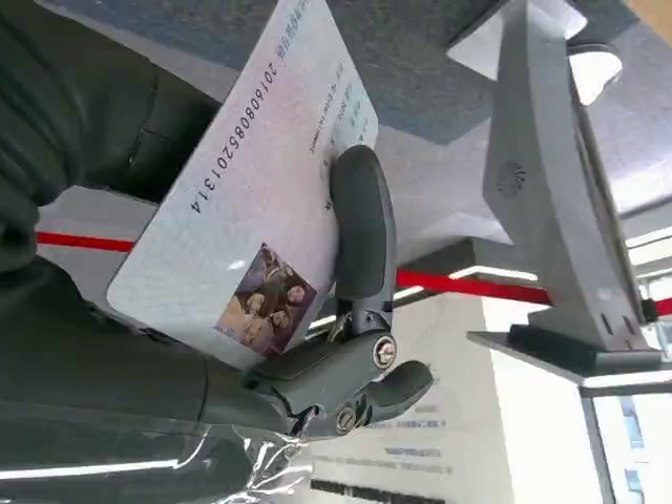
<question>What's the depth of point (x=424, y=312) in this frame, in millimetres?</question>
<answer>I'd say 3590mm.</answer>
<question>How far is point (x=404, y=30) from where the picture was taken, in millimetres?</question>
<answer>1381mm, roughly.</answer>
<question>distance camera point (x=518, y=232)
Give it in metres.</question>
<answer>1.182m from the camera.</answer>
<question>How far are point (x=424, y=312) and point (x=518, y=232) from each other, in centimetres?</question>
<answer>About 247.6cm.</answer>
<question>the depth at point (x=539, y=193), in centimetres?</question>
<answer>It's 114.3cm away.</answer>
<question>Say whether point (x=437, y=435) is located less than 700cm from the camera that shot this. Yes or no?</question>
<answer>yes</answer>
